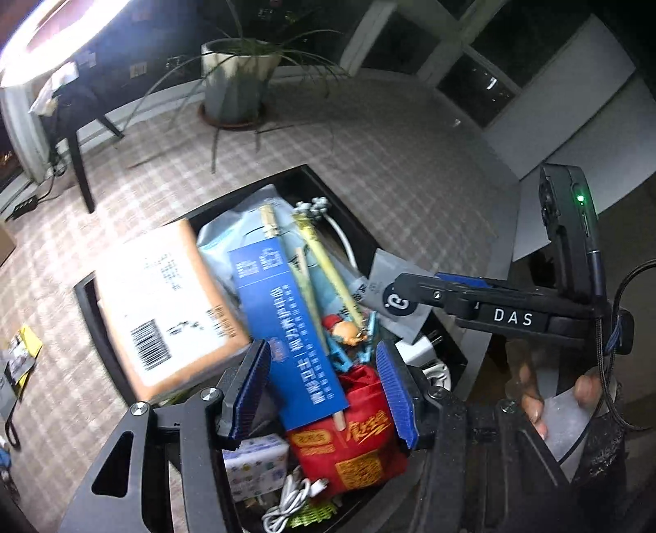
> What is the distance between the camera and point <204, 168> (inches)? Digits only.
12.8
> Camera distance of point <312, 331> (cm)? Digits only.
22.8
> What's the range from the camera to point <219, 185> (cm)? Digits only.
32.2
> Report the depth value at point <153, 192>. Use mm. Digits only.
277
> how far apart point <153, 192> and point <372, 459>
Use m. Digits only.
0.408
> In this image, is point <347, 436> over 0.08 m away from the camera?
Yes.
